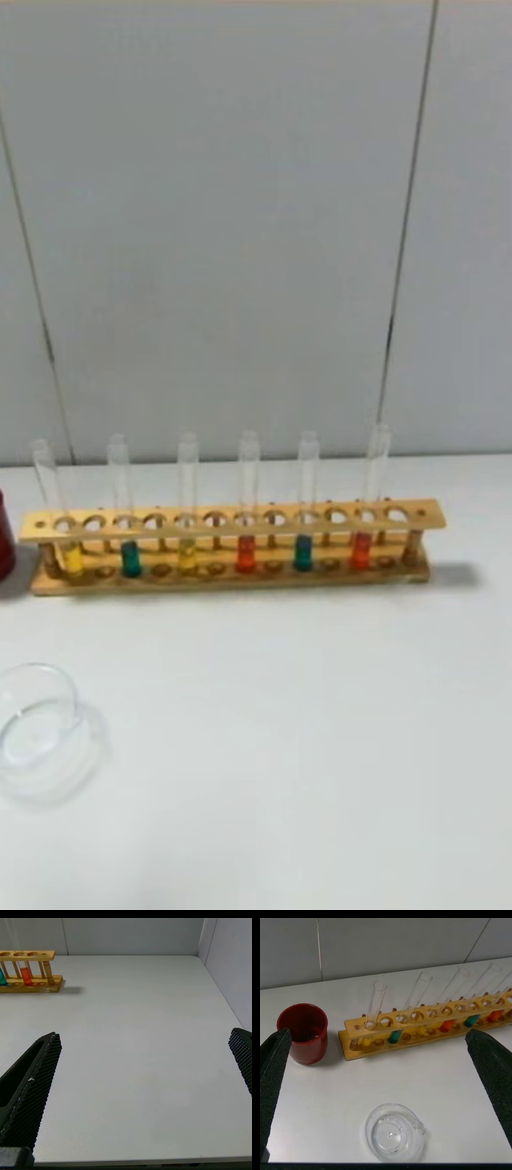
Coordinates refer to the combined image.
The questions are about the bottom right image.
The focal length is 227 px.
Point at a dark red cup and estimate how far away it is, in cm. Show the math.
Location: (303, 1031)
Edge pixels: (293, 1005), (320, 1059)
Size in the image = sqrt((320 - 293)^2 + (1059 - 1005)^2) = 60 px
True size: about 11.0 cm
Depth = focal length * true size / size in the image = 227 * 11.0 / 60 = 41.6 cm
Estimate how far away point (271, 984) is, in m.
0.517
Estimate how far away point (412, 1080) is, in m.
0.433
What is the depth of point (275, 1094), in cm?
9.9
